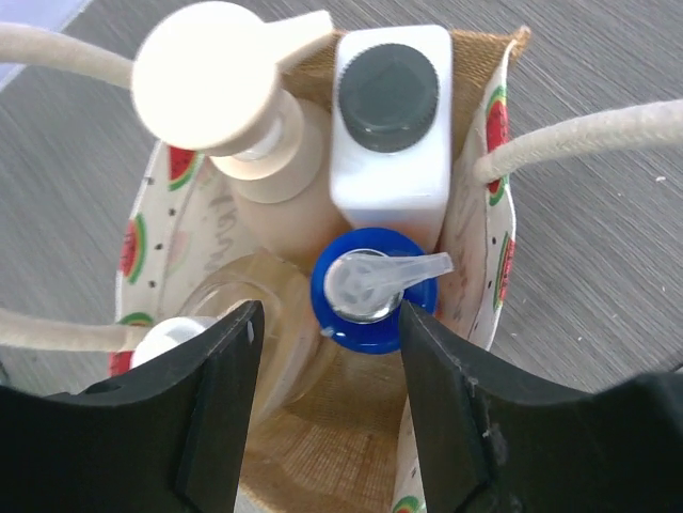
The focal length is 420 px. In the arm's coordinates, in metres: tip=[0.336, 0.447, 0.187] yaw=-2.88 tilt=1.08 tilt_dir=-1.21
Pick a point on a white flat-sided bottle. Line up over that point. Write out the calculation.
White flat-sided bottle: at (390, 166)
Going straight down, the gripper lands at: (329, 311)
Error right in the image ≈ 0.022 m
Error up in the image ≈ 0.053 m
Image right, in the arm's axes = (cos(yaw), sin(yaw)) = (cos(-2.88), sin(-2.88)) = (-0.966, -0.259)
Image up, in the arm's axes = (-sin(yaw), cos(yaw)) = (0.259, -0.966)
Move = error right · image right + error up · image up = 0.022 · (-0.966, -0.259) + 0.053 · (0.259, -0.966) = (-0.008, -0.057) m
New position = tip + move = (0.336, 0.447) + (-0.008, -0.057) = (0.328, 0.390) m
Length of the move = √((-0.008)² + (-0.057)²) = 0.058 m
Lined up before the move (within 0.02 m)? 0.058 ≥ 0.02, so no
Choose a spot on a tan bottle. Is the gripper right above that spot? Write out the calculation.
Tan bottle: at (209, 95)
Going straight down, the gripper lands at: (329, 311)
Error right in the image ≈ -0.029 m
Error up in the image ≈ 0.061 m
Image right, in the arm's axes = (cos(yaw), sin(yaw)) = (cos(-2.88), sin(-2.88)) = (-0.966, -0.259)
Image up, in the arm's axes = (-sin(yaw), cos(yaw)) = (0.259, -0.966)
Move = error right · image right + error up · image up = -0.029 · (-0.966, -0.259) + 0.061 · (0.259, -0.966) = (0.044, -0.051) m
New position = tip + move = (0.336, 0.447) + (0.044, -0.051) = (0.380, 0.396) m
Length of the move = √(0.044² + (-0.051)²) = 0.067 m
Lined up (within 0.02 m)? 0.067 ≥ 0.02, so no
